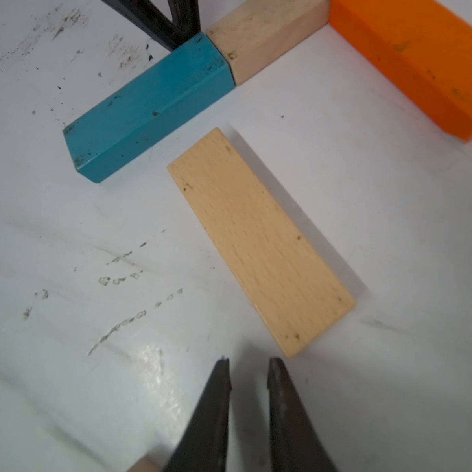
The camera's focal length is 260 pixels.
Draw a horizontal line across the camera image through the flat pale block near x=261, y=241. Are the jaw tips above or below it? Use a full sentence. The jaw tips appear below the flat pale block near x=261, y=241 in the camera image.
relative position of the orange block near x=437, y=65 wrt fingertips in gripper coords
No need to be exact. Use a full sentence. In the end effector's own frame, reaching the orange block near x=437, y=65 takes a move of 8 centimeters to the right, 9 centimeters up and 6 centimeters forward.
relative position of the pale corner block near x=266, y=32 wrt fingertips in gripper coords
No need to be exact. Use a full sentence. In the end effector's own frame, reaching the pale corner block near x=266, y=32 takes a move of 1 centimeter to the right, 11 centimeters up and 9 centimeters forward.
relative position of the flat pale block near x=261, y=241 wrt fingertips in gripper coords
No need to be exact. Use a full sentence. In the end effector's own frame, reaching the flat pale block near x=261, y=241 takes a move of 0 centimeters to the right, 4 centimeters up and 2 centimeters forward.
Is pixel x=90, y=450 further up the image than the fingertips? No.
